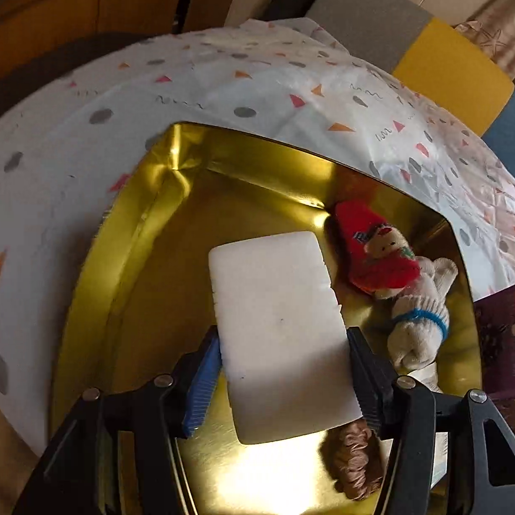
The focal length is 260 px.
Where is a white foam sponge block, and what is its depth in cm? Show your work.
Location: (284, 345)
Edge pixels: (221, 347), (344, 324)
Size in pixels = √((344 − 221)² + (347 − 324)²) = 125 px
Actual size ≈ 5.5 cm
Distance = focal length × actual size / size in pixels = 260 × 5.5 / 125 = 11.4 cm
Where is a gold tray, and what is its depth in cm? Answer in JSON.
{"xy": [207, 188], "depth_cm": 20.5}
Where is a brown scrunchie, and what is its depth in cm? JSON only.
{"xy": [356, 461], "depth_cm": 12.5}
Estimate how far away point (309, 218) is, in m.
0.225
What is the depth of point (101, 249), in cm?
11.6
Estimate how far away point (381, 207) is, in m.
0.232
